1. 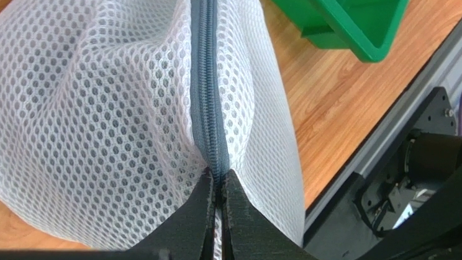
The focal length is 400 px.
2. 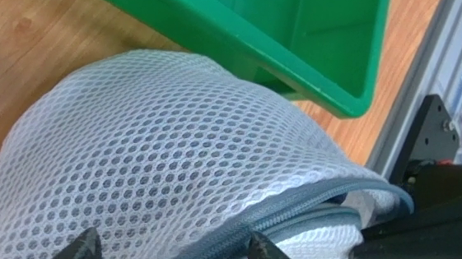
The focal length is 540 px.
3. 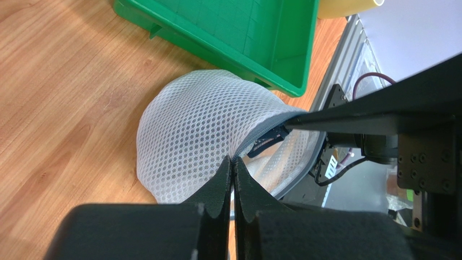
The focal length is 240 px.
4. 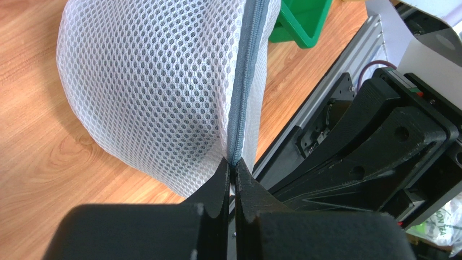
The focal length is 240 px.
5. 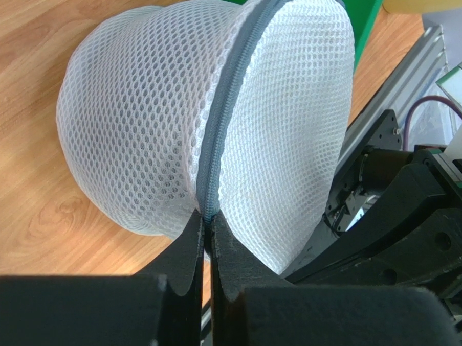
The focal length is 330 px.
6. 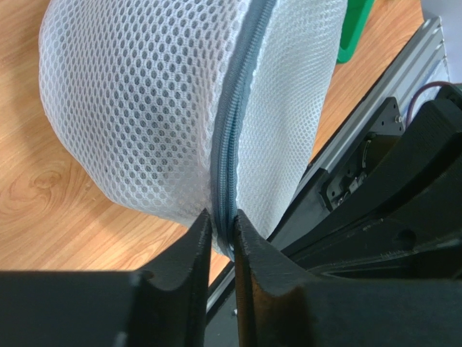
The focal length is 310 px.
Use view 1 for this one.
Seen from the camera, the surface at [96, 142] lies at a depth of 154 mm.
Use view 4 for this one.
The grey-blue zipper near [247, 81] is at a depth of 111 mm.
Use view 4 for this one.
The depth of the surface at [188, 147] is 146 mm.
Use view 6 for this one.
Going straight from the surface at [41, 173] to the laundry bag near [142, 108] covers 109 mm.
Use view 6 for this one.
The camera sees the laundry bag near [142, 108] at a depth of 128 mm.
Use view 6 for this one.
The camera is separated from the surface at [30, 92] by 185 mm.
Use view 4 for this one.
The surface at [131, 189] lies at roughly 221 mm from the camera.
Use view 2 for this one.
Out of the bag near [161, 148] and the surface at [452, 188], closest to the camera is the bag near [161, 148].
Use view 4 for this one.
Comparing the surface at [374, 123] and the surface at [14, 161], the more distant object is the surface at [14, 161].
